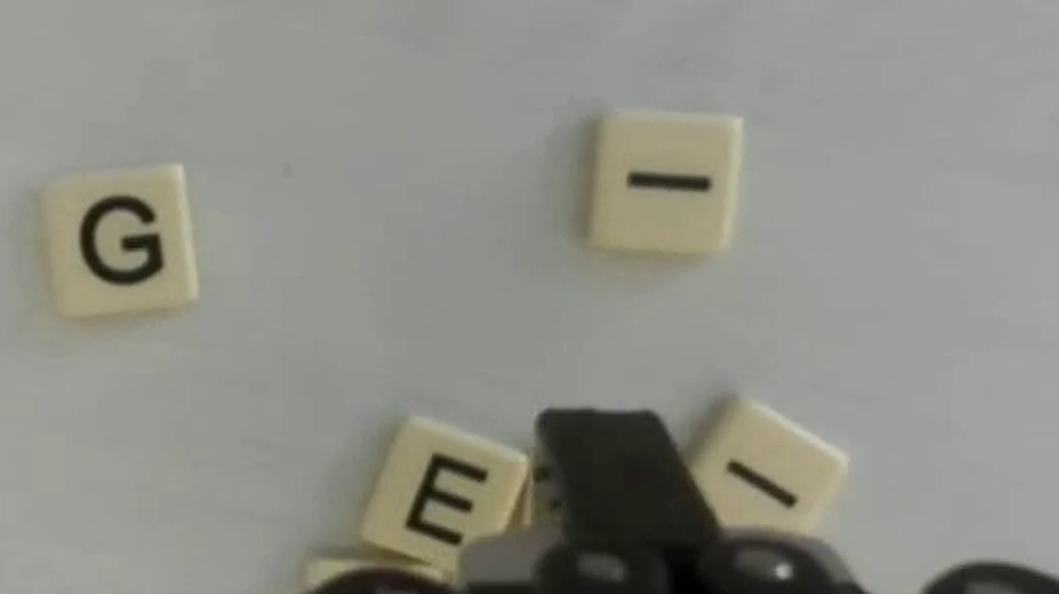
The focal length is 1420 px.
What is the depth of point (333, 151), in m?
0.189
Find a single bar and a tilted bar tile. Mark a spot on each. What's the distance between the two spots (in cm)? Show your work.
Single bar: pixel (668, 182), depth ≈ 18.8 cm
Tilted bar tile: pixel (769, 467), depth ≈ 19.4 cm
Gap across the image ≈ 4.1 cm
Depth gap = 19.4 − 18.8 = 0.6 cm
Distance = √(gap across the image² + depth gap²) = √(4.1² + 0.6²) = 4.1 cm
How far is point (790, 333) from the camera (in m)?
0.195
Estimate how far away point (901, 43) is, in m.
0.189
